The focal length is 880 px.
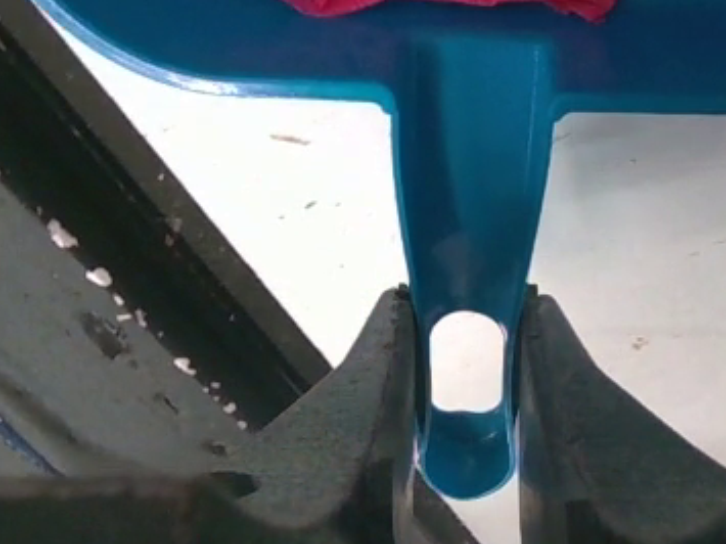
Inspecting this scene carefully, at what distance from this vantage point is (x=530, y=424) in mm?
94

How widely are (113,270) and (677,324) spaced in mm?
124

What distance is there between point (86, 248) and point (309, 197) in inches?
2.01

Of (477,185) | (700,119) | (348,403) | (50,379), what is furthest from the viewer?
(50,379)

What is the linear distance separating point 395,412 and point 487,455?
0.157 feet

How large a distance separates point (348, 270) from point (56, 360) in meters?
0.079

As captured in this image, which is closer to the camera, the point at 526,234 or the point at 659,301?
the point at 526,234

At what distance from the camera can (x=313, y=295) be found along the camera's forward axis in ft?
0.647

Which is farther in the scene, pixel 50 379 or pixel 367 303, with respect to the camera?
pixel 50 379

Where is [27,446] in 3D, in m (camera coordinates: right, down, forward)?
(-0.087, 0.046, 0.250)

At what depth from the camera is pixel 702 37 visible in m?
0.109

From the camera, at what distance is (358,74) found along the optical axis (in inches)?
4.29

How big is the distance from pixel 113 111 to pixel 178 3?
2.53 inches

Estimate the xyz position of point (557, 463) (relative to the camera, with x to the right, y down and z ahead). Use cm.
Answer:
(1.8, 1.7, 7.9)

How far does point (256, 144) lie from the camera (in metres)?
0.165

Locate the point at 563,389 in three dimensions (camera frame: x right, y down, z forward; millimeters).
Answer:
(23, 13, 99)

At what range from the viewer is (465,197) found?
0.401 ft

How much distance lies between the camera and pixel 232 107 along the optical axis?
15.9cm

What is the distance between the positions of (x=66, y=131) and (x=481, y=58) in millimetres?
100

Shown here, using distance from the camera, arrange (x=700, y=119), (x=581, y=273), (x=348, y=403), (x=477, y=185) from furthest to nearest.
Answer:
(x=581, y=273) > (x=700, y=119) > (x=477, y=185) > (x=348, y=403)

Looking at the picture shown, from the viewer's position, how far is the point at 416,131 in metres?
0.117

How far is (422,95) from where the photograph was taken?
0.375 feet

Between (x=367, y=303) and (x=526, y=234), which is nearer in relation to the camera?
(x=526, y=234)
